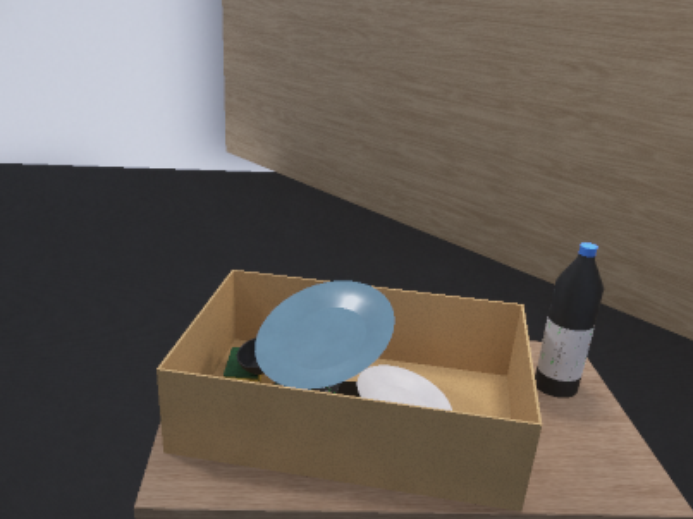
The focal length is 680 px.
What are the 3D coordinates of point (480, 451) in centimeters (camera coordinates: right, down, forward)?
(20.6, 29.6, 103.1)

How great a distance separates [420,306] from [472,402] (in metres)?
0.218

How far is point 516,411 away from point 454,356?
0.224 meters

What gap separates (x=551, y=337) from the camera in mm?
1337

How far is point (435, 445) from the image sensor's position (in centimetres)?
104.1

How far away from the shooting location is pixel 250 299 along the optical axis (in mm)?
1451

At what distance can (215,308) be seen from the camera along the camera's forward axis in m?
1.333

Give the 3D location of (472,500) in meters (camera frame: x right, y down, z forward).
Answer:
(0.201, 0.389, 1.071)

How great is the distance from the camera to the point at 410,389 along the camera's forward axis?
1.326 metres

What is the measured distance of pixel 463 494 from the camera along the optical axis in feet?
3.506

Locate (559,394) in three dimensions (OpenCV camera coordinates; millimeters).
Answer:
(427, 274, 1362)

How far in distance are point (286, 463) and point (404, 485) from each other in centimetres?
19.7

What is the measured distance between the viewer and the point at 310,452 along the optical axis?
3.562 ft

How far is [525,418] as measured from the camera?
1.127 metres

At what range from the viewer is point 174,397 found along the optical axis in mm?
1087
